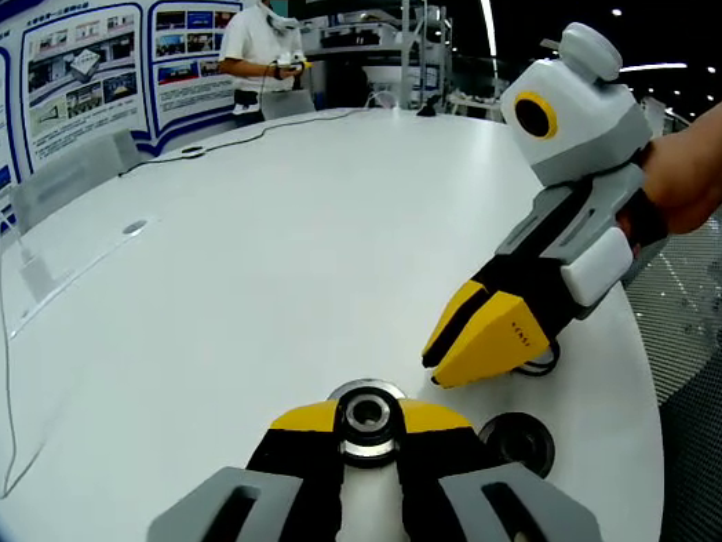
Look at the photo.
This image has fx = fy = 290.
Input: Work out how far the spot at (194,483) is from the camera's viewpoint. In meters, please.
Output: About 0.099m.
Input: How far is the spot at (194,483) located from the spot at (367,162) (meters)?
Output: Around 0.517m.
Input: What's nearer the camera in this picture, the metal wheel seen at (369,421) or the spot at (188,119)?
Output: The metal wheel seen at (369,421), I think.
Input: whats closer to the camera the standing person seen at (272,31) or the spot at (345,317)
Output: The spot at (345,317) sits closer.
Input: What's the distance from my viewpoint to the spot at (160,76) (meters)?
Output: That's 1.389m.
Input: Between the metal wheel seen at (369,421) and the standing person seen at (272,31), how far is it (meters)?
Output: Looks like 1.670m.
Input: What's the depth of the spot at (463,373) in this frame (meters)?
Output: Roughly 0.110m.
Input: Camera-to-spot at (367,162) range (meters)?
Output: Looks like 0.506m.
